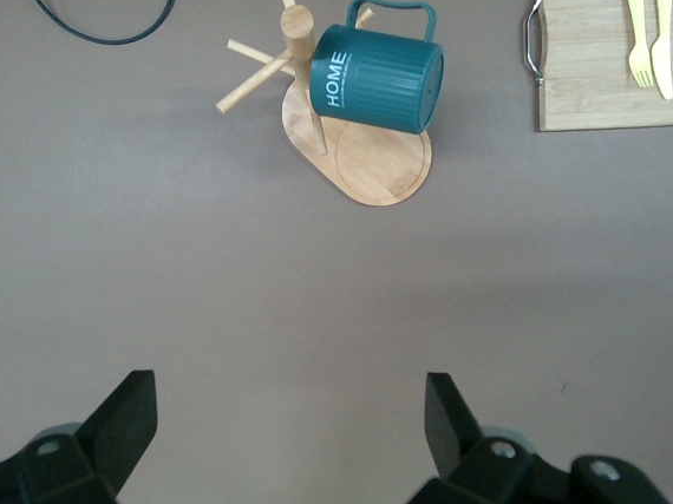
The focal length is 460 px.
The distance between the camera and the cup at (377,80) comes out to 14.5 inches.
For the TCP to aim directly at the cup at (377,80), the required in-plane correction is 2.2 inches right and 6.4 inches up.
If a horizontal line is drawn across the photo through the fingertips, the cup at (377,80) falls above it.
